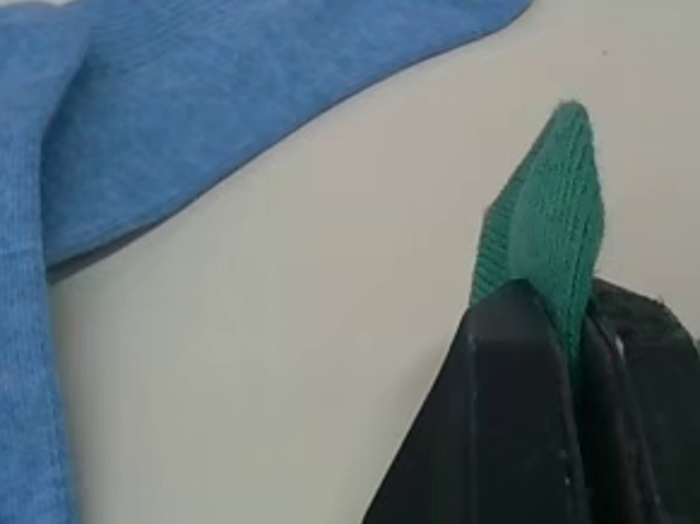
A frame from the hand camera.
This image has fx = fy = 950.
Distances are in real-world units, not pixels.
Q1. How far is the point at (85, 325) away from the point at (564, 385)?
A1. Approximately 13 centimetres

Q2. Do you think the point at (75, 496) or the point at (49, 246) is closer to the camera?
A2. The point at (75, 496)

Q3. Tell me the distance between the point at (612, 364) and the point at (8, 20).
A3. Approximately 18 centimetres

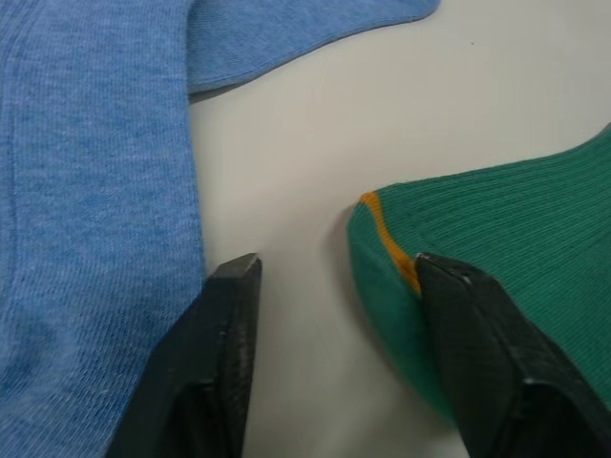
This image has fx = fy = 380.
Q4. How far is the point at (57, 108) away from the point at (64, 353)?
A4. Approximately 6 centimetres

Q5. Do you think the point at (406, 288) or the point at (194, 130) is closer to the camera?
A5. The point at (406, 288)

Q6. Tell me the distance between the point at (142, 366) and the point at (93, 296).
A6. Approximately 2 centimetres

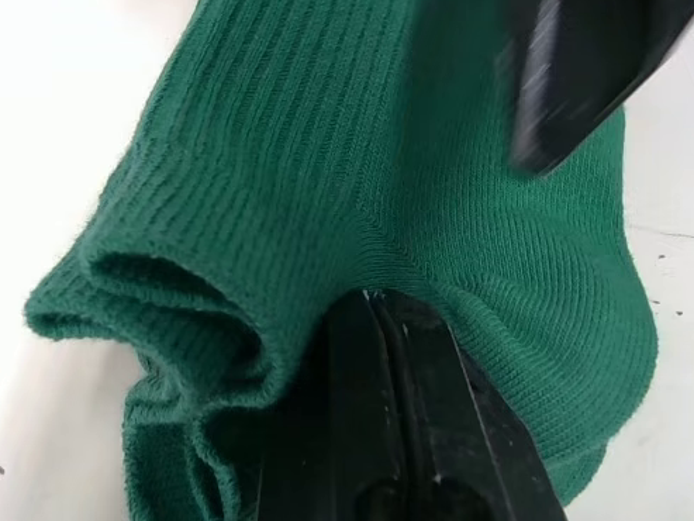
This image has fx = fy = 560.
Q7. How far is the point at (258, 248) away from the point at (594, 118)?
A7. Approximately 5 centimetres

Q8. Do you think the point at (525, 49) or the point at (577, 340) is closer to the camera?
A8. The point at (525, 49)

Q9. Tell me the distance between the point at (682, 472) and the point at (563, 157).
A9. Approximately 7 centimetres

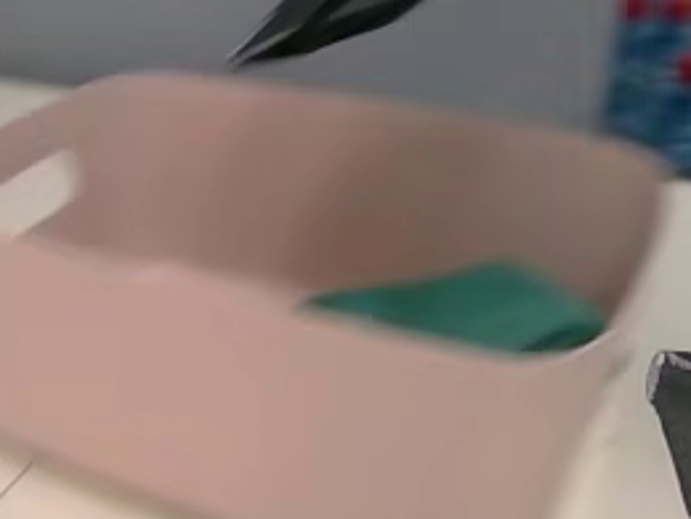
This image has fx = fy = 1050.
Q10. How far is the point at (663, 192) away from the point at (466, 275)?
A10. Approximately 8 centimetres

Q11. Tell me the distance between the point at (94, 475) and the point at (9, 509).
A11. Approximately 4 centimetres

